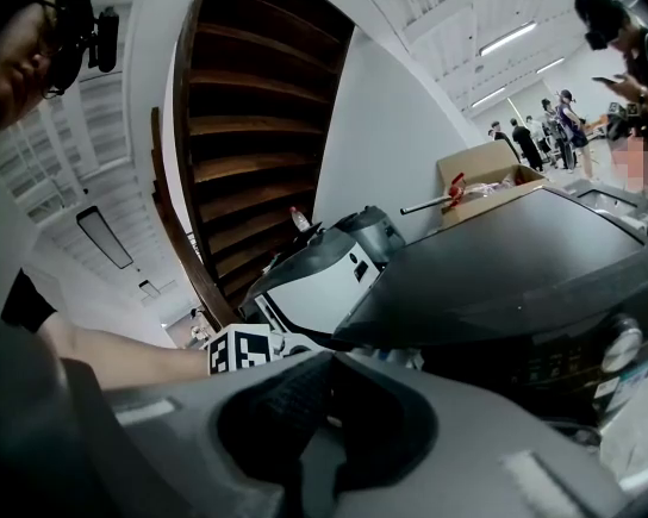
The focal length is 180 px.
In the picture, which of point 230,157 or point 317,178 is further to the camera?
point 317,178

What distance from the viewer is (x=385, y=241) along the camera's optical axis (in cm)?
125.5

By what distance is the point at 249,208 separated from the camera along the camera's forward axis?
1.407m

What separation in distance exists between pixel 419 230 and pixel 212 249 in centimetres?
180.7

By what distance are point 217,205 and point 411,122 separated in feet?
5.411

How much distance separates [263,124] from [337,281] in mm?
1226

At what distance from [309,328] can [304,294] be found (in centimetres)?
14.8

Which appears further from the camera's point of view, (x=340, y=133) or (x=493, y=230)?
(x=340, y=133)

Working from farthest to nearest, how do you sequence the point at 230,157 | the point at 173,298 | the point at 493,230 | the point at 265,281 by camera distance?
the point at 173,298 → the point at 230,157 → the point at 265,281 → the point at 493,230

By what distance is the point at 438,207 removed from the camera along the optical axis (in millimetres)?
1358

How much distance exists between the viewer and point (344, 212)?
6.230ft

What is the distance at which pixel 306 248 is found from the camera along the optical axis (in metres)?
0.745

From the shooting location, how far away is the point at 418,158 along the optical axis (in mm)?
1272

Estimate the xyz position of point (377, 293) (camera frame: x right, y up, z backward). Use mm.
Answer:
(146, -96, -477)

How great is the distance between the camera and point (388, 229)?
1.338 meters

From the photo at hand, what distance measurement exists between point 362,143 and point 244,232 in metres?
1.328

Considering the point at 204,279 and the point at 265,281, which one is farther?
the point at 204,279

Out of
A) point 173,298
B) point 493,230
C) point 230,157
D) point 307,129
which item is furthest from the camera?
point 173,298

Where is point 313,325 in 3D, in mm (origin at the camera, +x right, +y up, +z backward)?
(-42, -267, -690)

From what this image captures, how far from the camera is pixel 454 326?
0.678 ft

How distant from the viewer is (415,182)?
1.379 meters

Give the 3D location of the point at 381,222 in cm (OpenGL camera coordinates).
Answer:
(44.1, 28.5, -131.9)

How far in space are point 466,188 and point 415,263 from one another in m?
0.634
